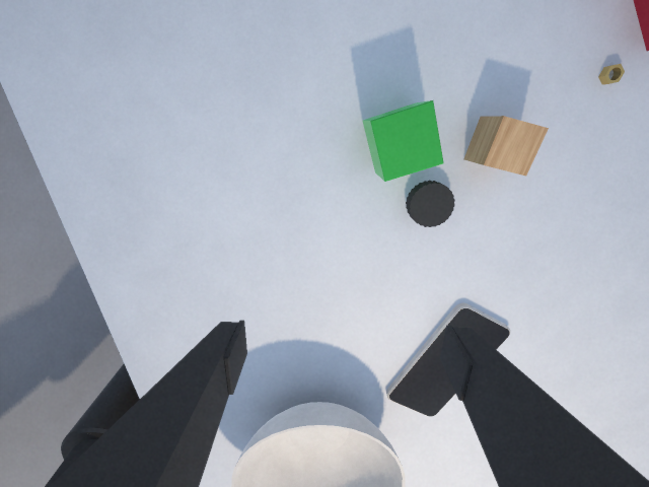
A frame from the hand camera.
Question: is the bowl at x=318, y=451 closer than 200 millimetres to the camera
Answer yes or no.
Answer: No

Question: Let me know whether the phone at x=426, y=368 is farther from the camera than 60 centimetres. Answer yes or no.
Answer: No

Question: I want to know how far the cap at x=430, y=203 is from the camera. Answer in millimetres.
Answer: 274 millimetres.

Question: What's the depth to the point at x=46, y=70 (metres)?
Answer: 0.243 metres, roughly.

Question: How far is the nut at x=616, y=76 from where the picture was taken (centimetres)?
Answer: Roughly 24.9 centimetres from the viewpoint.

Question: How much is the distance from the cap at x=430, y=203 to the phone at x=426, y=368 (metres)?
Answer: 0.187 metres

